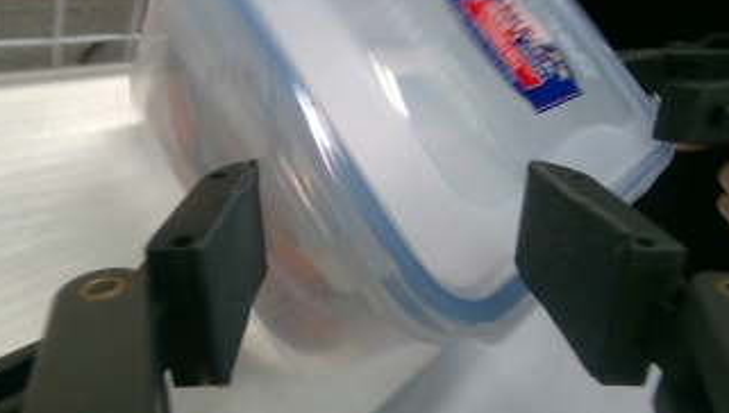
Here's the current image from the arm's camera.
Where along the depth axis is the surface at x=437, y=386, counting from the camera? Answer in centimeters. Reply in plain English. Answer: Roughly 40.8 cm.
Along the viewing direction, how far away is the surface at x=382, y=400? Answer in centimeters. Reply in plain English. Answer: I'd say 37.5 cm.
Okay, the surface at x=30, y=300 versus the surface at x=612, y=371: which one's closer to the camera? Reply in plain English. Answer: It's the surface at x=612, y=371.
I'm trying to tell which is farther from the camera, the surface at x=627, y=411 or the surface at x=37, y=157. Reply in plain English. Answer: Looks like the surface at x=627, y=411.
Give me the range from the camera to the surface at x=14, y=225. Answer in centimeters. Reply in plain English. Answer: About 32.4 cm.
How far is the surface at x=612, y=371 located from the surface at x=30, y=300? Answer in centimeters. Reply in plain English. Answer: Best guess: 32.6 cm.
